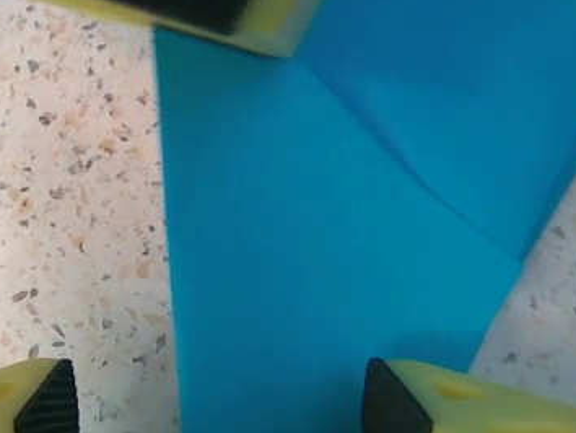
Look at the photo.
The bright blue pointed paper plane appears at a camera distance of 12.4 cm.
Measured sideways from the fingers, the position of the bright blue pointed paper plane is 2.8 cm to the right.
